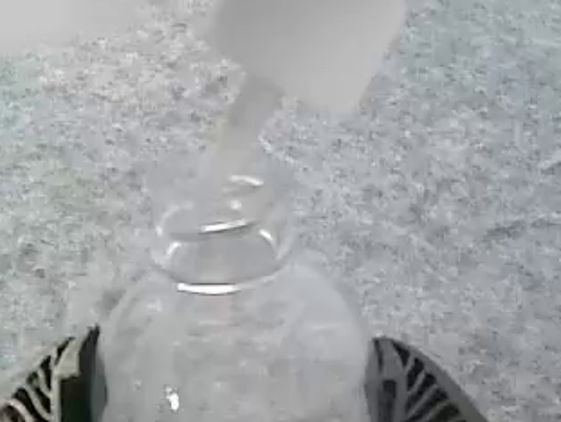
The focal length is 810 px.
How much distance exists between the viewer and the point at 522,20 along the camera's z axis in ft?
1.20

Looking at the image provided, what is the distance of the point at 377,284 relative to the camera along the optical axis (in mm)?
269

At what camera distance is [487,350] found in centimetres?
25.7

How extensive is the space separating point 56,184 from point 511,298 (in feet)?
0.54

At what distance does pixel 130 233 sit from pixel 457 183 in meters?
0.12

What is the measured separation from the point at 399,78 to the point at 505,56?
0.05m

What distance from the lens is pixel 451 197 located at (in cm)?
30.2

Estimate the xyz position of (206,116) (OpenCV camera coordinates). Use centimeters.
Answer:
(-2.9, -3.7, 31.2)

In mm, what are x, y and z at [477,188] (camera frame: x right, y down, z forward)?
(74, -8, 305)

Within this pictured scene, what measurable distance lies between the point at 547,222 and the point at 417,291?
0.198 feet

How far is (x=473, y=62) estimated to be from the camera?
1.146ft

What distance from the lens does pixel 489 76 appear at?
0.34m

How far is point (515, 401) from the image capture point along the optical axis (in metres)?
0.24

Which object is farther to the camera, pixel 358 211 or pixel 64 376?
pixel 358 211

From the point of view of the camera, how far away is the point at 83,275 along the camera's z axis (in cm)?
26.5

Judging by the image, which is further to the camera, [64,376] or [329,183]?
[329,183]

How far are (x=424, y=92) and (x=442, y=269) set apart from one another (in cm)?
9.1

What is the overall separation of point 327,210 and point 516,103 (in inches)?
4.08

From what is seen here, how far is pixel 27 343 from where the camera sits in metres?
0.25

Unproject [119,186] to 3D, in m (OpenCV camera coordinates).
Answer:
(-0.058, -0.009, 0.291)
